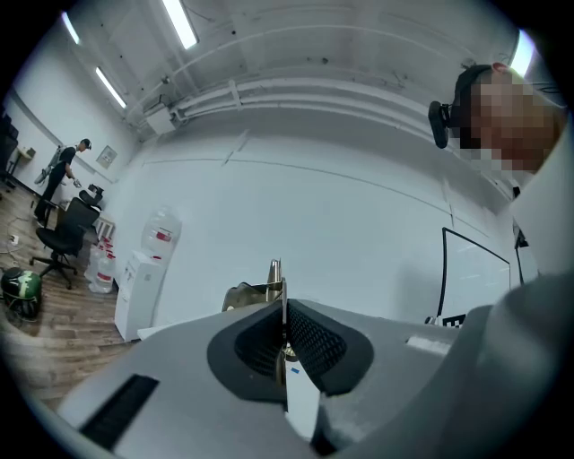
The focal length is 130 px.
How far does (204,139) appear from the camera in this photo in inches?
66.24

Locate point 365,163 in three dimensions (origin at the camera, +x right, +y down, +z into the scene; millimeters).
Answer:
(773, -659, 1148)

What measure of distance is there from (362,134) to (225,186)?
1.686 m

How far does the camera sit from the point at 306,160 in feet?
3.939

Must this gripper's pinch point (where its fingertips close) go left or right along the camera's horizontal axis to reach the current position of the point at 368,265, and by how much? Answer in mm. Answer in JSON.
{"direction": "right", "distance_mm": 539}

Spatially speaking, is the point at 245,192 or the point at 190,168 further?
the point at 190,168

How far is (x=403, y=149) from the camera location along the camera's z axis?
1.156m

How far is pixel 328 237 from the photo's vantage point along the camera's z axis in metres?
0.930

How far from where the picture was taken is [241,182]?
4.020 feet

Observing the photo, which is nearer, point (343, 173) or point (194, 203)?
point (343, 173)

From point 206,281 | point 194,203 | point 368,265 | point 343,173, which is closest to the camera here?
point 368,265

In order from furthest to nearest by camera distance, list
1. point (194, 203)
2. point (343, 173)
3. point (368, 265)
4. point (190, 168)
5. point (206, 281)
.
1. point (190, 168)
2. point (194, 203)
3. point (343, 173)
4. point (206, 281)
5. point (368, 265)

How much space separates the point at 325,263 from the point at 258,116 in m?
2.203

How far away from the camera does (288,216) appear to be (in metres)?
1.032

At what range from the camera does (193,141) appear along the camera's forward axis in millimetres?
1744

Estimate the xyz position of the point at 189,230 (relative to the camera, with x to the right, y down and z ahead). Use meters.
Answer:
(-0.927, 0.006, 1.130)

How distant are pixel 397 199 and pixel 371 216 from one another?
322 millimetres

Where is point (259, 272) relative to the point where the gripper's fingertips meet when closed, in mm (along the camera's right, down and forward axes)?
(-200, 248, 808)

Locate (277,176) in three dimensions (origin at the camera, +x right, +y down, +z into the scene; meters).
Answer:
(-0.086, -0.495, 1.185)

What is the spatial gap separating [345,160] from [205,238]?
4.891 ft

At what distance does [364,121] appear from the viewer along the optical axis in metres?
1.382

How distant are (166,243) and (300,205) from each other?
1289 millimetres

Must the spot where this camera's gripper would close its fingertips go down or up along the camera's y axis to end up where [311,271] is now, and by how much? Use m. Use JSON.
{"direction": "down", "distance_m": 0.220}

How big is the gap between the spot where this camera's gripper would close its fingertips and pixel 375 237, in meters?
0.988

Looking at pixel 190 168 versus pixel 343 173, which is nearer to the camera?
pixel 343 173

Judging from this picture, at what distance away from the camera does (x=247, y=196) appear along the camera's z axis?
1.154 metres

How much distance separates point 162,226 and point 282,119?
193.0 centimetres
